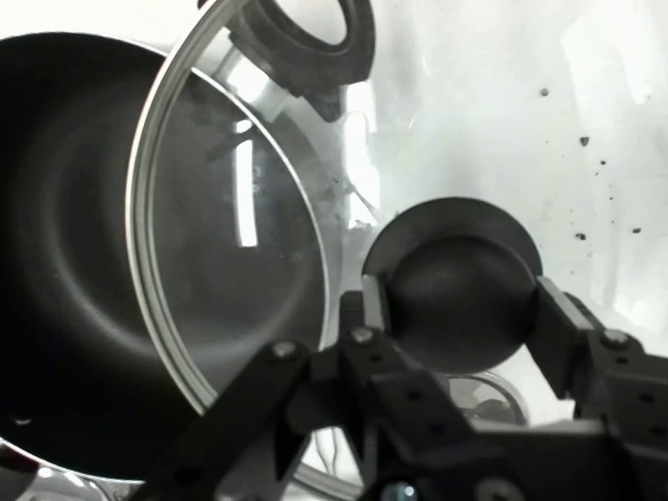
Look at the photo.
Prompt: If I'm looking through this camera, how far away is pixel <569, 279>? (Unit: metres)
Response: Roughly 0.332 m

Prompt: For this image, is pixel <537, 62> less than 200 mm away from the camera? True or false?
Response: False

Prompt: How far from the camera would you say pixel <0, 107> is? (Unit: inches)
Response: Roughly 12.3 in

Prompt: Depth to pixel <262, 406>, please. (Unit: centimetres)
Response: Roughly 10.0 cm

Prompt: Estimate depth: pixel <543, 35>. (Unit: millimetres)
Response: Roughly 295 mm

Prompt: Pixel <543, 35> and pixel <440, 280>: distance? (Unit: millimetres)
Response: Roughly 219 mm

